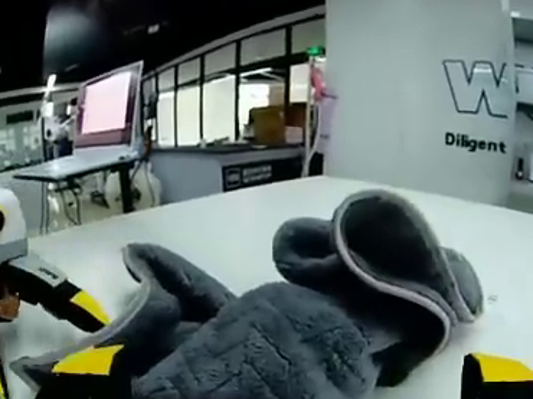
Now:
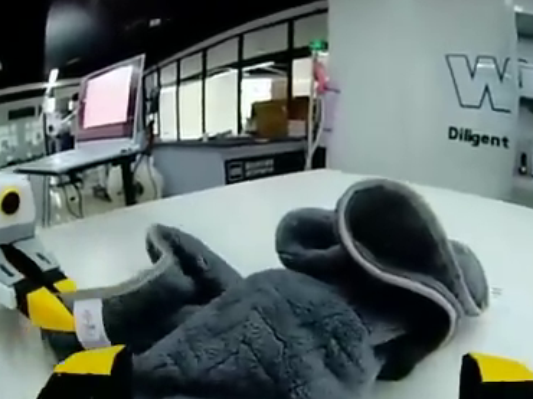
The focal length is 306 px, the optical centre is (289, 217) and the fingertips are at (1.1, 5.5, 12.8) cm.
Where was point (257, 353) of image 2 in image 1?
[261, 372]
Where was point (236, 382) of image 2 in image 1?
out of view
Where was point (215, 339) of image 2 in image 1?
[215, 360]
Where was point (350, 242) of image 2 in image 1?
[346, 252]
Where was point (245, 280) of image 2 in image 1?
[240, 298]
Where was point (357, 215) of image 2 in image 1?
[353, 226]
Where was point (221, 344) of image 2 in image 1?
[221, 365]
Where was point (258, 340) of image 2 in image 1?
[261, 359]
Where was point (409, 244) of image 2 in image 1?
[404, 253]
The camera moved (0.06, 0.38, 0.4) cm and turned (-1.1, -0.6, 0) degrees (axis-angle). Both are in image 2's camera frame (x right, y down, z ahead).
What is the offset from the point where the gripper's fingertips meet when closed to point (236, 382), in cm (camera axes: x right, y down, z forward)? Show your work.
Same point in image 1: out of view, so can't triangulate
Depth by eye ≈ 13.7 cm
Right of the camera ≈ -2.6 cm
Down from the camera ≈ 8.4 cm
Offset = (right, down, depth) − fingertips = (-2.6, 8.4, 13.7) − (1.1, 5.5, 12.8) = (-3.7, 2.9, 0.9) cm
Between the fingers? no
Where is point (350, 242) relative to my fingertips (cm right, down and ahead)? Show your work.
Same point in image 1: (346, 252)
Lens distortion: small
Corrected for the turn = (346, 252) rotated by (1.1, 0.6, 0) degrees = (349, 246)
Disparity in y = 246 − 242 = 4 px, too small to triangulate
Depth by eye ≈ 15.9 cm
Right of the camera = (x − centre x) × depth ÷ focal length = (350 − 289) × 15.9 ÷ 306 = 3.2 cm
Down from the camera = (y − centre y) × depth ÷ focal length = (242 − 217) × 15.9 ÷ 306 = 1.3 cm
Offset = (right, down, depth) − fingertips = (3.2, 1.3, 15.9) − (1.1, 5.5, 12.8) = (2.1, -4.2, 3.1) cm
Between the fingers? no
